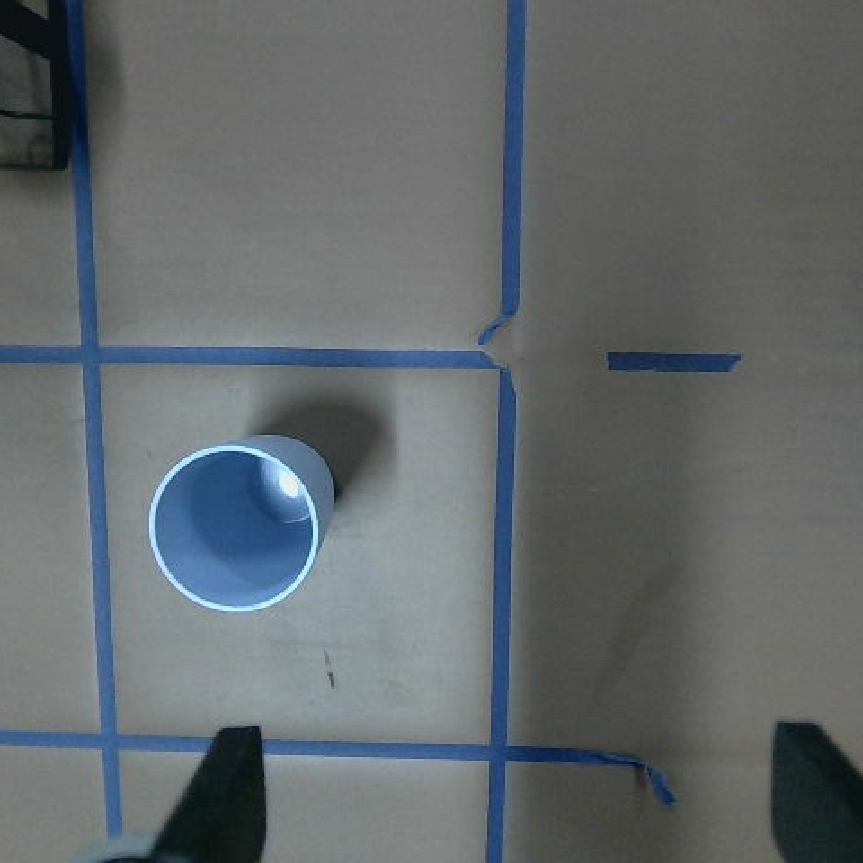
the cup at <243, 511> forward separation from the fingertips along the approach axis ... 12.6 inches
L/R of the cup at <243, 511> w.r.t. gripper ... Left
